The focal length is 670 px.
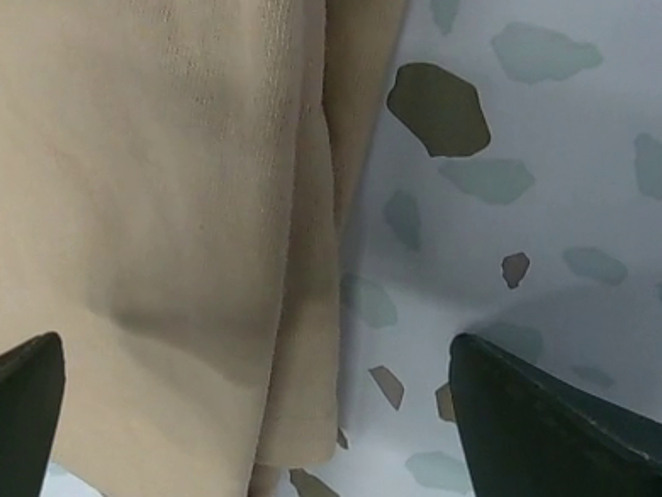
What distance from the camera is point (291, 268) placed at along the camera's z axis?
13.5 centimetres

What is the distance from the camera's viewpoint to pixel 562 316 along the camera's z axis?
0.140 meters

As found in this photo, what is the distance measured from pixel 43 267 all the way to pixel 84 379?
35mm

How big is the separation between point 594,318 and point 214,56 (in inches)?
3.52

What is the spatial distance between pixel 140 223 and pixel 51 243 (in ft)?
0.111

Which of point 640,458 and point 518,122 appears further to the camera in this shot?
point 518,122

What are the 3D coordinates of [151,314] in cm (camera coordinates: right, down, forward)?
(-4.0, 1.5, 14.4)

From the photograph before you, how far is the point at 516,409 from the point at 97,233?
90 mm

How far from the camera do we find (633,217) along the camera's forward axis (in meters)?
0.125

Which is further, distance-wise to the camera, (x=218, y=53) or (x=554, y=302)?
(x=554, y=302)

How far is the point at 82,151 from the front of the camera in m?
0.130

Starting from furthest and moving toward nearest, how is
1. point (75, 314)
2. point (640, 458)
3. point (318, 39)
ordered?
point (75, 314), point (318, 39), point (640, 458)

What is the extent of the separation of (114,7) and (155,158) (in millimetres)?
27

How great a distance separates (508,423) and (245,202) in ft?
0.194

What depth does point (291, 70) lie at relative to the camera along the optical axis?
0.328 ft

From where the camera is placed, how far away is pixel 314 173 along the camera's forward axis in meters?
0.124

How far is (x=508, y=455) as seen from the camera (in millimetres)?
117

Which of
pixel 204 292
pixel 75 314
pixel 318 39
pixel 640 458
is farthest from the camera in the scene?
pixel 75 314

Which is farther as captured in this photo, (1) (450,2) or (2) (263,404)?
(2) (263,404)

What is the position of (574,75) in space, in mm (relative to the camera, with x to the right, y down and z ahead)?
(40, -29, 117)

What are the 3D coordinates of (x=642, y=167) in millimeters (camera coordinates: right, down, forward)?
(53, -14, 120)

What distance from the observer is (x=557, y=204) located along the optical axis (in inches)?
5.09

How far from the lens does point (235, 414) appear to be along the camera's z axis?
0.148m
